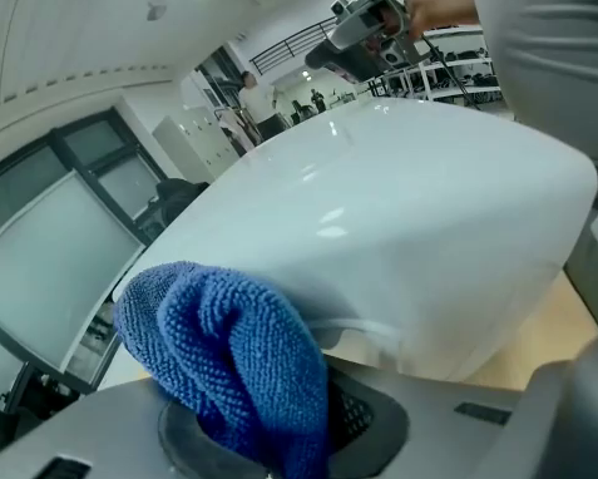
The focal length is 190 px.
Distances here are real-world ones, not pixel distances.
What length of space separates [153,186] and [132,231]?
77.7 centimetres

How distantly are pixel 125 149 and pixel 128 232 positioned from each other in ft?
3.827

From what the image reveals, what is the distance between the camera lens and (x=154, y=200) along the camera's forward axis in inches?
84.05

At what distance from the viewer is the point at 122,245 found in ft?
5.365

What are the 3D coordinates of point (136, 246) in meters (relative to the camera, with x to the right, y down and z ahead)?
(-1.920, 0.038, 1.789)

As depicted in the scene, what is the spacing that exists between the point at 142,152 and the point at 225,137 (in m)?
1.252

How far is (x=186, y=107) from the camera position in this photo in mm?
2045

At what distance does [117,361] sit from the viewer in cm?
108.9

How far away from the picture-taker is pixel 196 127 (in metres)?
2.151

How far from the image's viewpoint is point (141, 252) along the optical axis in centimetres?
182.7

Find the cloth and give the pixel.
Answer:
(227, 361)

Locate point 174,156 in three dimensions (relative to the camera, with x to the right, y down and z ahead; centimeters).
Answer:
(-158.4, -113.4, 210.6)

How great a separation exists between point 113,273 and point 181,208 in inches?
64.64

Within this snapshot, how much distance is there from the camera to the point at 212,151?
2.368 m

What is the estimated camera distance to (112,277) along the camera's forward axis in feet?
4.730
